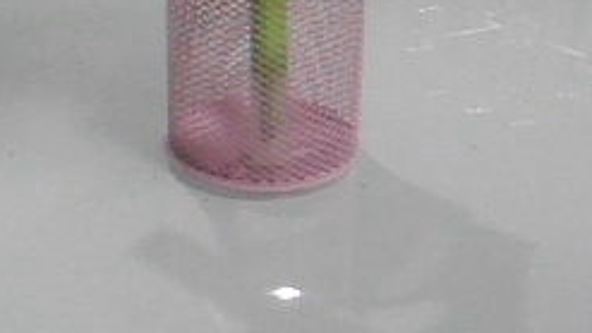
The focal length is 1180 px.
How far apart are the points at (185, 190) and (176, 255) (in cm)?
4.5
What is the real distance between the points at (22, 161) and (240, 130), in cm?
10.2
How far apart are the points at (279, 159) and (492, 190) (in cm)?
8.8
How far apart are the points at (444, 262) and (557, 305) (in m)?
0.04
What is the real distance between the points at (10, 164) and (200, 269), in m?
0.11
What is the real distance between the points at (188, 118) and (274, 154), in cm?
3.9
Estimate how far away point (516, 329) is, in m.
0.39
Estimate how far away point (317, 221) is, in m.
0.45
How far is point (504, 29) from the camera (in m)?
0.62
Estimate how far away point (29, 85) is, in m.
0.56
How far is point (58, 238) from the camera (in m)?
0.44
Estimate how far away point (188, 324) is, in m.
0.39
